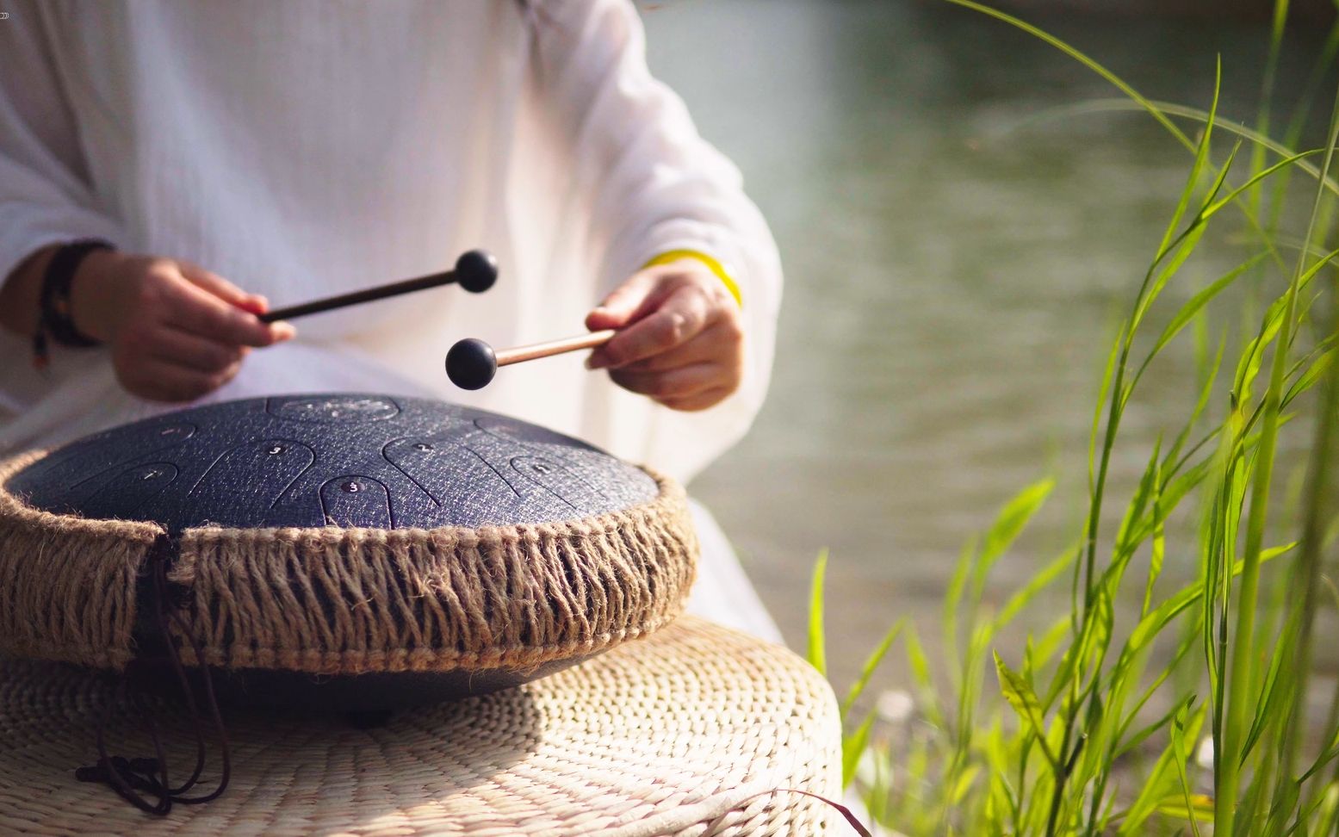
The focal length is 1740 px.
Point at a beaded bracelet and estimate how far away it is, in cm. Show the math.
Pixel: (60, 300)
Opposite edges: (43, 367), (77, 241)
Size in pixels = √((77 − 43)² + (367 − 241)²) = 131 px
Actual size ≈ 7.0 cm
Depth = focal length × actual size / size in pixels = 1740 × 7.0 / 131 = 93.0 cm
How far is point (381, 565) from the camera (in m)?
0.678
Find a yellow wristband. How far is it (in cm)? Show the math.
Pixel: (706, 262)
Opposite edges: (660, 253), (742, 294)
Size in pixels = √((742 − 660)² + (294 − 253)²) = 92 px
Actual size ≈ 5.0 cm
Depth = focal length × actual size / size in pixels = 1740 × 5.0 / 92 = 94.6 cm
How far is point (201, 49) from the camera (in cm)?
98.6
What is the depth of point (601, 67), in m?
1.040
